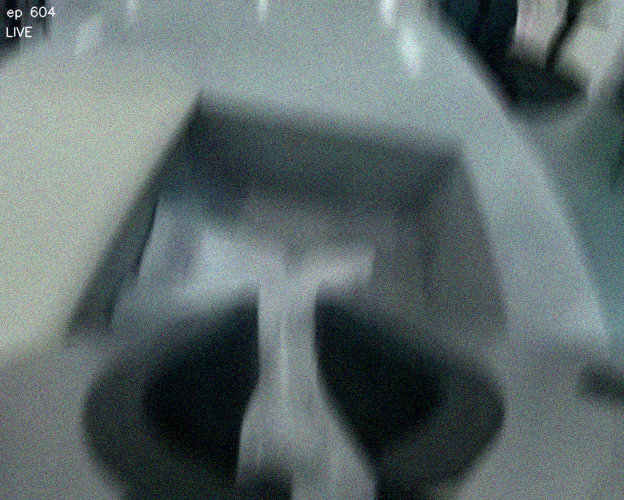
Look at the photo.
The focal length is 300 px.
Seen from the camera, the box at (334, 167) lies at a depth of 148mm.
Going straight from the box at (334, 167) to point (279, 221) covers 45mm.
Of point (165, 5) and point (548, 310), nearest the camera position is point (548, 310).
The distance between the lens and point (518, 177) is 201mm.
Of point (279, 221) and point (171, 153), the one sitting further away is point (279, 221).
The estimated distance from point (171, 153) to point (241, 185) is 57mm.
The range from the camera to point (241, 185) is 168mm.
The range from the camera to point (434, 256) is 151mm.
